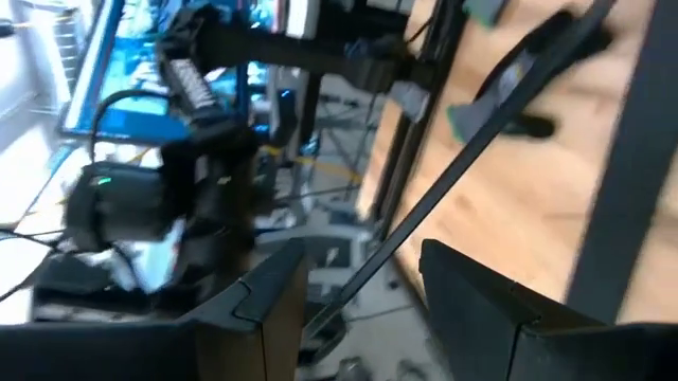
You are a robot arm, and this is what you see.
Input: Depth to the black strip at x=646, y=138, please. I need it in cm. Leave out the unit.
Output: 31.3
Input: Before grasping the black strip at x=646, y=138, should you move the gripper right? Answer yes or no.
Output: Yes.
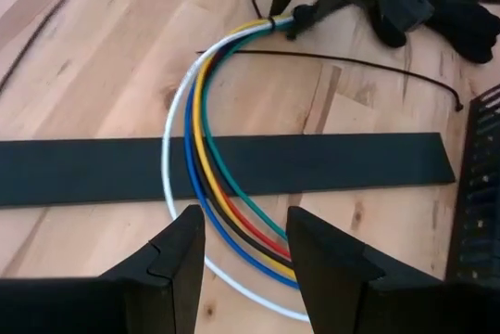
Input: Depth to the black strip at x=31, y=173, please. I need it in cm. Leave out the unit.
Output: 22.3
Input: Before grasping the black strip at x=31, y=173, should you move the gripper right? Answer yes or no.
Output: No.
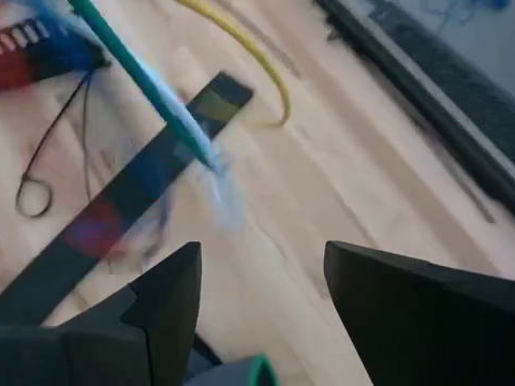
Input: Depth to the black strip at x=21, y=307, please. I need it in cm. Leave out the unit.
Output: 34.0
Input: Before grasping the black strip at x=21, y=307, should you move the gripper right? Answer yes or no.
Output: No.
